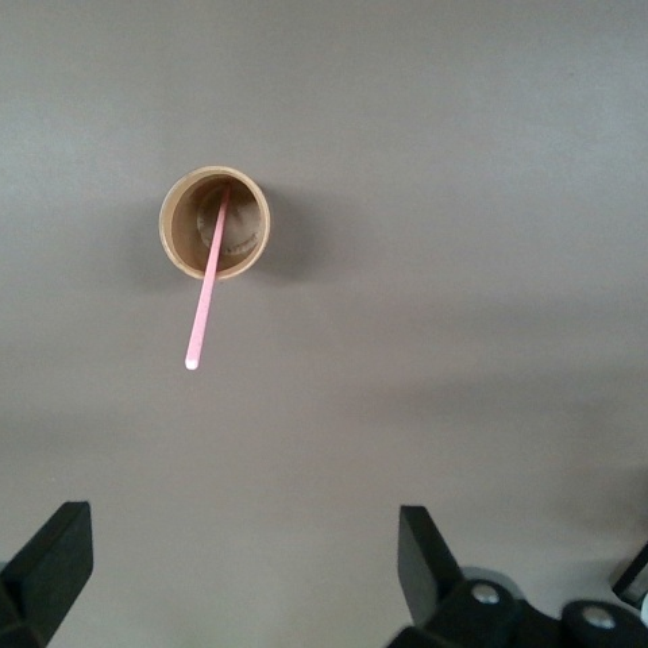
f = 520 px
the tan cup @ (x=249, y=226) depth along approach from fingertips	34 centimeters
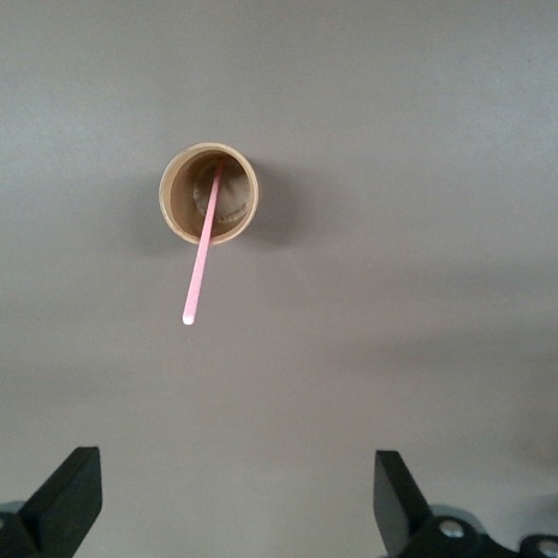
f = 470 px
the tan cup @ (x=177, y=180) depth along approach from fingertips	25 centimeters
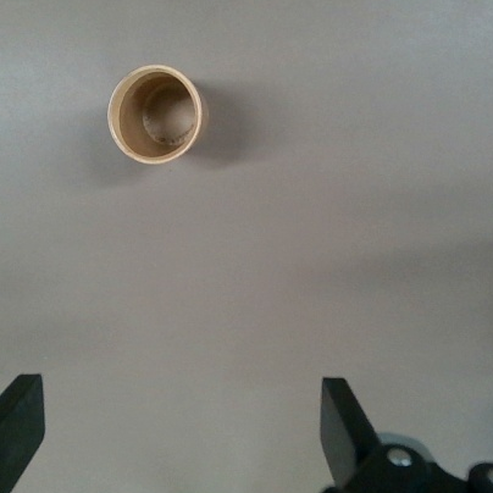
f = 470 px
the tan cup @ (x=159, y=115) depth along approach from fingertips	37 centimeters
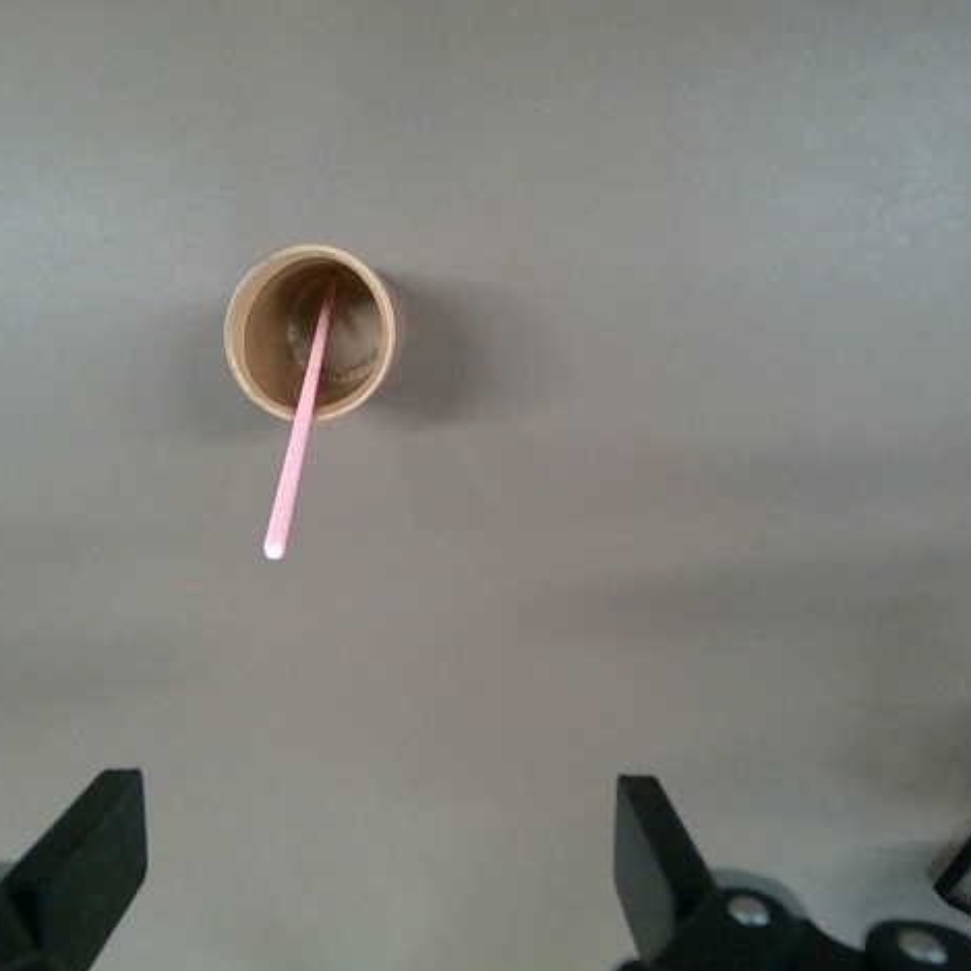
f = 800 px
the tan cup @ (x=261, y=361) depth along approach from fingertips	26 centimeters
